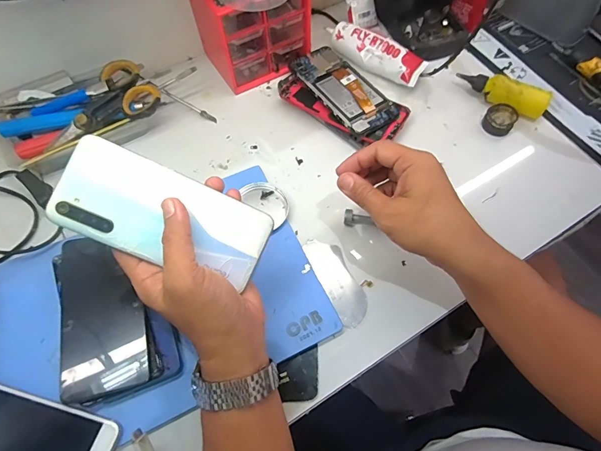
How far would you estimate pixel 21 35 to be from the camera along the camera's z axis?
432 mm

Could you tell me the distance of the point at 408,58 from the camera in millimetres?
512

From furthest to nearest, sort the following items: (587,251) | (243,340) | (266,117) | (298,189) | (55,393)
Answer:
1. (587,251)
2. (266,117)
3. (298,189)
4. (55,393)
5. (243,340)

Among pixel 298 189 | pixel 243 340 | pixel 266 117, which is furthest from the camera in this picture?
pixel 266 117

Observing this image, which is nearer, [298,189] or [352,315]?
[352,315]

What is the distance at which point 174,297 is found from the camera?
271mm

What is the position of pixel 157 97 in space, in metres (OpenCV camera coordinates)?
(-0.166, -0.150, 0.449)

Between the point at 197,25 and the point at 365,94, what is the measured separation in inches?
9.73

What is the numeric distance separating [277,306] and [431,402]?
2.857ft

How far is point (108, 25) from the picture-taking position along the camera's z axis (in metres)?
0.47

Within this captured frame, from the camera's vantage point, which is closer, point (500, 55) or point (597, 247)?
point (500, 55)

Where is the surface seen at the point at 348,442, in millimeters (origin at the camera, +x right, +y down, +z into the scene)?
(65, 286, 492)

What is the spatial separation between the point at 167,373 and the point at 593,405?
391 millimetres

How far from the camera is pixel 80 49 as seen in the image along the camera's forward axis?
47.1 cm

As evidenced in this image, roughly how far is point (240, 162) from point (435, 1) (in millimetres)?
388

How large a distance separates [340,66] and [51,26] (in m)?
0.34

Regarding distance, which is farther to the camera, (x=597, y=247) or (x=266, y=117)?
(x=597, y=247)

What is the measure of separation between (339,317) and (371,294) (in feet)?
0.14

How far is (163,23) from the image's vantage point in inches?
19.84

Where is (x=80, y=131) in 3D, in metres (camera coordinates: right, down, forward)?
(-0.247, -0.106, 0.439)

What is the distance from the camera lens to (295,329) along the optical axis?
1.220ft

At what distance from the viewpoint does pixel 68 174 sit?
0.29 metres

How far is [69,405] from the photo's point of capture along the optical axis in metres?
0.33
